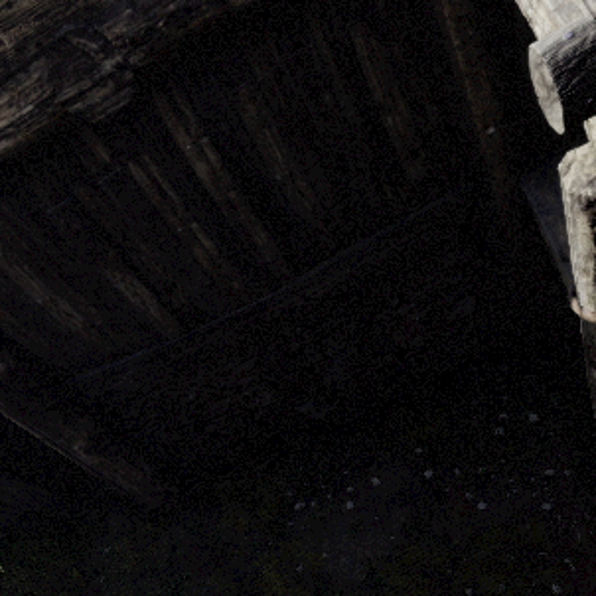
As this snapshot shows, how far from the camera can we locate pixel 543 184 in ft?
17.5

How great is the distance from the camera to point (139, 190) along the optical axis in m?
5.29

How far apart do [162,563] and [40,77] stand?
547 cm

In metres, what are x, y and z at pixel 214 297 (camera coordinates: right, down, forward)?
(-0.72, 0.05, 5.98)

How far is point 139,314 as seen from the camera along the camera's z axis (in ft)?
20.1

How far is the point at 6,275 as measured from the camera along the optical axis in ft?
18.7

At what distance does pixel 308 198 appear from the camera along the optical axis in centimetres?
550

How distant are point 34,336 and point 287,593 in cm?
361

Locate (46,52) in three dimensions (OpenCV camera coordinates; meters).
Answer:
(-1.55, -1.49, 4.56)

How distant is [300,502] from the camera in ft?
23.9

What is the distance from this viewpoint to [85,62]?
14.8ft

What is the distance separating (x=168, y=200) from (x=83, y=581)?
17.4 feet

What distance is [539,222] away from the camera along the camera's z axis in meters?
5.18

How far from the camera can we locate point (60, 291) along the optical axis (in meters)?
5.87

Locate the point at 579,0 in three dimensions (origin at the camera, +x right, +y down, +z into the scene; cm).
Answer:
(104, -106, 239)
